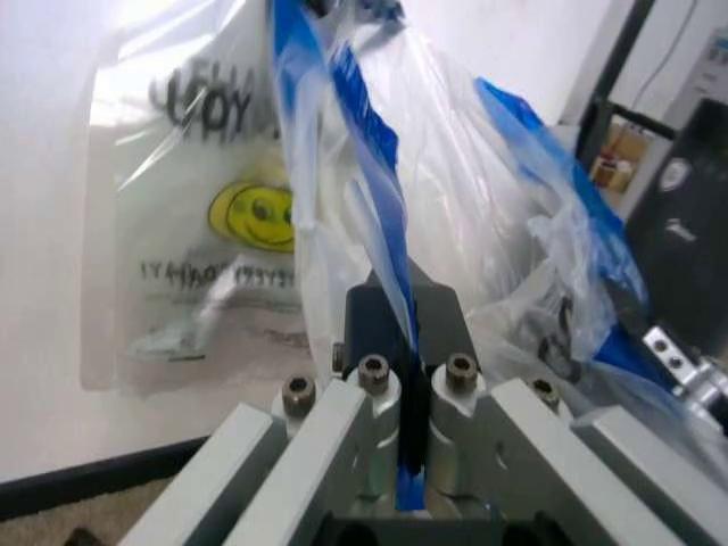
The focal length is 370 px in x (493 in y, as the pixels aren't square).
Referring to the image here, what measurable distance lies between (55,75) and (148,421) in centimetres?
34.8

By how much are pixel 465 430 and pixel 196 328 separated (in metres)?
0.391

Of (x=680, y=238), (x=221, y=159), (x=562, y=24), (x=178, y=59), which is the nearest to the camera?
(x=178, y=59)

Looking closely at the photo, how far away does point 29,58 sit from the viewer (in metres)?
0.297

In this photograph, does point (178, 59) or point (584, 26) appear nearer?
point (178, 59)

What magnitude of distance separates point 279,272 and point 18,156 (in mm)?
245

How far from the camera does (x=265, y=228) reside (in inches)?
16.38

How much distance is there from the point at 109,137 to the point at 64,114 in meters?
0.058

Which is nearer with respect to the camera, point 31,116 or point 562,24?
point 31,116

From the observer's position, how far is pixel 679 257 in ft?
2.133

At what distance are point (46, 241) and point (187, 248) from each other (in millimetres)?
130

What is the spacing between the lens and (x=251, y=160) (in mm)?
387

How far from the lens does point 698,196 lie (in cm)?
62.6

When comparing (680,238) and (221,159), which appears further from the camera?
(680,238)

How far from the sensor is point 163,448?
548 millimetres

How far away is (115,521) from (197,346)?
0.271 meters

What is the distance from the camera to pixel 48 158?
0.331 m

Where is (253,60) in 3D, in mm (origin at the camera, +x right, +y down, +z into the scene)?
(-102, -149, 346)

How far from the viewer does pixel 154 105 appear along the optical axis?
0.311m

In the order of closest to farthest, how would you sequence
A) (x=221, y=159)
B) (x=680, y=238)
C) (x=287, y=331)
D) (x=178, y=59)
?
(x=178, y=59), (x=221, y=159), (x=287, y=331), (x=680, y=238)

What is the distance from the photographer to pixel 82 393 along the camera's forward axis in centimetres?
44.8

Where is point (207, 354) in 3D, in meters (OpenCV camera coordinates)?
(-0.179, 0.070, 0.429)

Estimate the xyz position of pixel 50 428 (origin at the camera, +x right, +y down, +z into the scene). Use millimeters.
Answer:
(-383, 143, 452)
